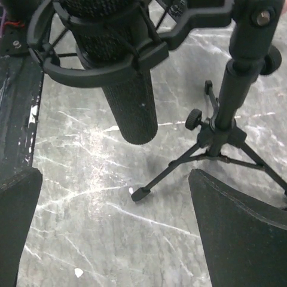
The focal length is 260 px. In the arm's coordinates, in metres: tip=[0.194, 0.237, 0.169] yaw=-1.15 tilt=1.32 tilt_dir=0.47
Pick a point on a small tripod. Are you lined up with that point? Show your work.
Small tripod: at (223, 137)
Spot straight below the gripper: (144, 220)
Offset right in the image ≈ 0.083 m
Offset up in the image ≈ 0.057 m
Image right, in the arm's axes = (cos(yaw), sin(yaw)) = (cos(-1.15), sin(-1.15)) = (0.408, -0.913)
Image up, in the arm's axes = (-sin(yaw), cos(yaw)) = (0.913, 0.408)
Move = offset right × image right + offset up × image up = 0.083 × (0.408, -0.913) + 0.057 × (0.913, 0.408) = (0.086, -0.053) m
Target = tip + move = (0.194, 0.237) + (0.086, -0.053) = (0.280, 0.184) m
Distance to move = √(0.086² + (-0.053)²) = 0.101 m
Lined up (within 0.02 m)? 0.101 ≥ 0.02, so no
